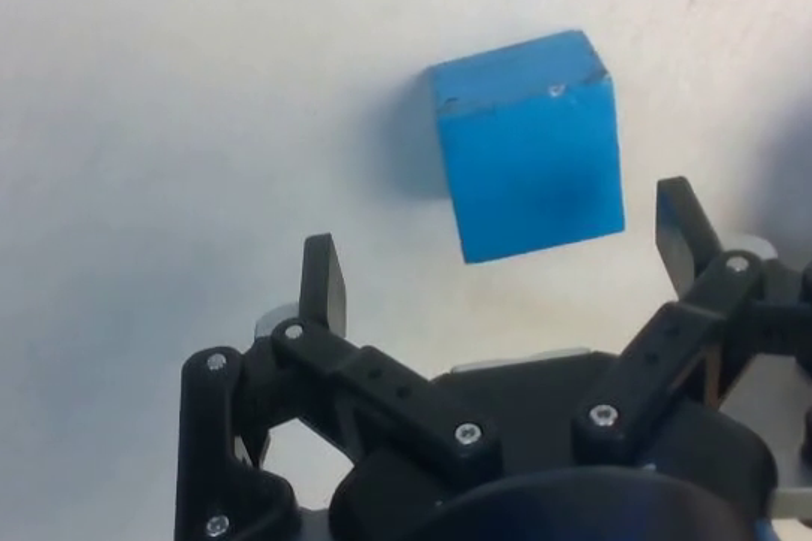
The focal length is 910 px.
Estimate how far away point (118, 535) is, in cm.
42.3
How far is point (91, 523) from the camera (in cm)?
41.8
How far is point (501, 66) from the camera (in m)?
0.281
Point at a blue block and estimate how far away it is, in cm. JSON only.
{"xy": [524, 109], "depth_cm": 25.6}
